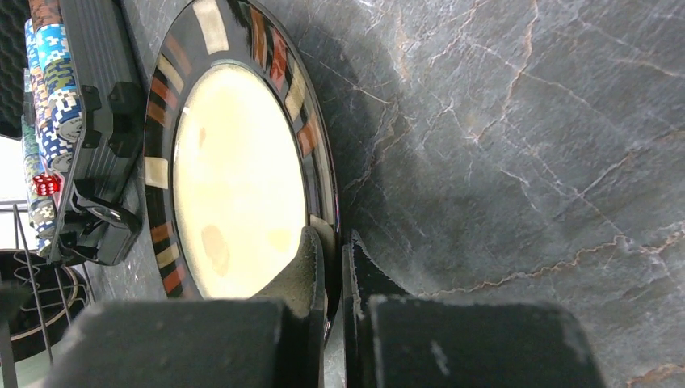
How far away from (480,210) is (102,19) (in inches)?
15.11

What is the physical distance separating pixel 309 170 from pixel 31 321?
0.52 meters

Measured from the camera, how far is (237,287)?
0.22 m

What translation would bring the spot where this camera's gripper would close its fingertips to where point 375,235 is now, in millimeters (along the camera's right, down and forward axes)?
(17, 1, 5)

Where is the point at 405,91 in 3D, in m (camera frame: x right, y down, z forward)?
(0.026, -0.041, 0.139)

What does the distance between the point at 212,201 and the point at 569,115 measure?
8.11 inches

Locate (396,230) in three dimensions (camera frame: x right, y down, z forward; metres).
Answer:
(0.023, 0.015, 0.147)

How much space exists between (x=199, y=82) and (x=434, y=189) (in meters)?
0.17

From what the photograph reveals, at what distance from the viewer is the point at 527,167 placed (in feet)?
0.36

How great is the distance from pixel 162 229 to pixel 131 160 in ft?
0.37

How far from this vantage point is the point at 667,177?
0.09m

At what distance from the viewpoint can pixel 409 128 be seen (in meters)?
0.14

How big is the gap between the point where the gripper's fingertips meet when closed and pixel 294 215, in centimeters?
3.4

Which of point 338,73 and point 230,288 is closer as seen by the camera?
point 338,73

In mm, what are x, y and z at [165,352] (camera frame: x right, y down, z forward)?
(-16, 14, 31)

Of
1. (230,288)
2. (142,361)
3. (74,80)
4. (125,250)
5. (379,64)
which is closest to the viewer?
(142,361)

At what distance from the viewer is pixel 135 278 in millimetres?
402

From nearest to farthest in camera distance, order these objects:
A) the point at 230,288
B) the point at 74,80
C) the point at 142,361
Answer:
the point at 142,361 < the point at 230,288 < the point at 74,80

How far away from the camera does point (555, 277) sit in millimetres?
107

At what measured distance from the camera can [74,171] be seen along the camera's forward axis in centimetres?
31.3

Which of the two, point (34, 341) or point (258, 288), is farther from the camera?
point (34, 341)

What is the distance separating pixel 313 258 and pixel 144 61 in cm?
32.0

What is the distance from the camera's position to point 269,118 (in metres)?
0.18

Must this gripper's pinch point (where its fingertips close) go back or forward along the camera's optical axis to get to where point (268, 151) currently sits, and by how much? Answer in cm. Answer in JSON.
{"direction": "forward", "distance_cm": 3.5}

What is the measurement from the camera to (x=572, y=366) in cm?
3.0

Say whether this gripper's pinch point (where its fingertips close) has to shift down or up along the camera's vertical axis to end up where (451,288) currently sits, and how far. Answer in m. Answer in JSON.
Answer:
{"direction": "down", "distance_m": 0.018}

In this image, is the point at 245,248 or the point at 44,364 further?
the point at 44,364
